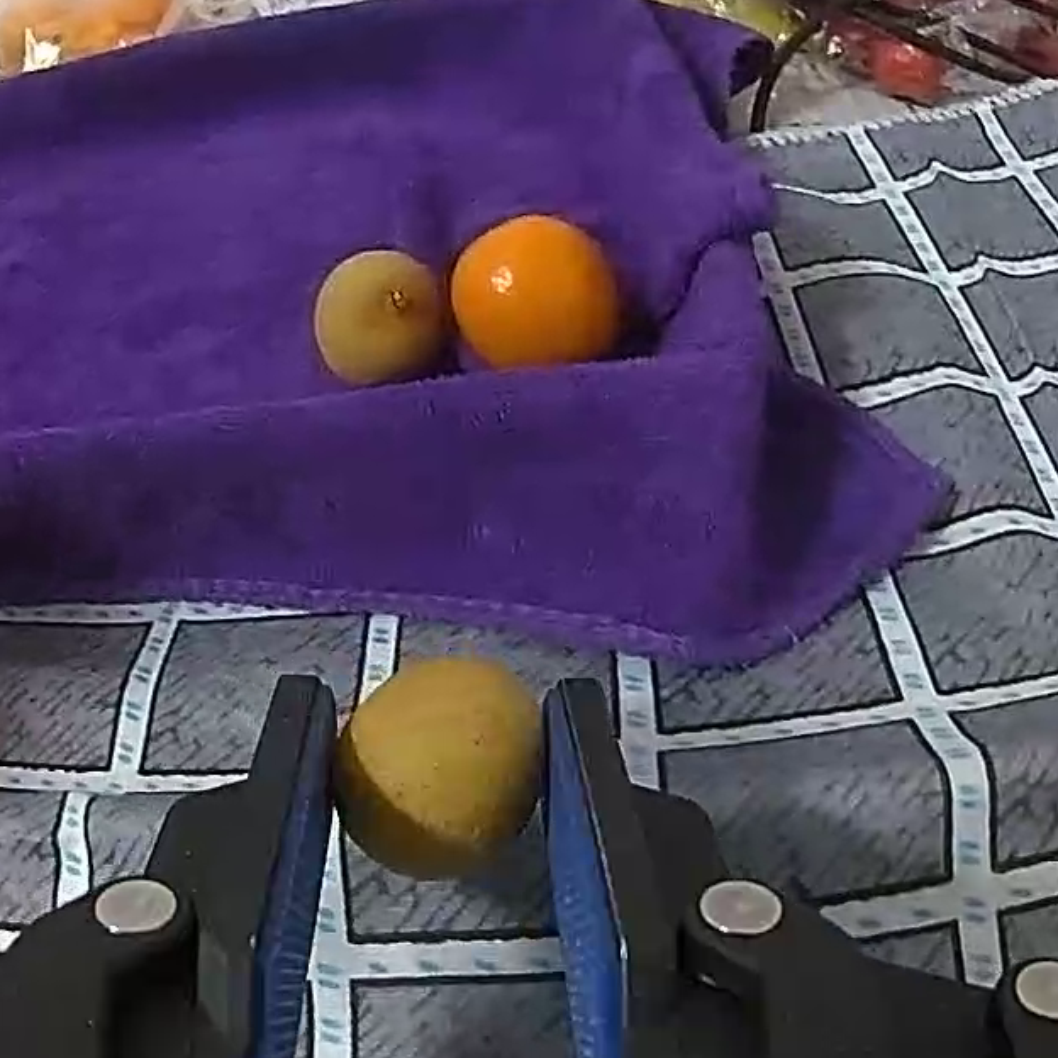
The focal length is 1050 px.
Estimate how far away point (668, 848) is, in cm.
8.6
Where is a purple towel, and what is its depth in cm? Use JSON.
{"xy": [44, 290], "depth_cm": 28.1}
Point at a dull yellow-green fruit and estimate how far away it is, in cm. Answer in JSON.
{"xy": [439, 748], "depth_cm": 10.9}
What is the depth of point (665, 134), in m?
0.224
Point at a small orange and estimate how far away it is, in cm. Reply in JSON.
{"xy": [534, 297], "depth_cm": 19.6}
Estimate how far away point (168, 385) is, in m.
0.235
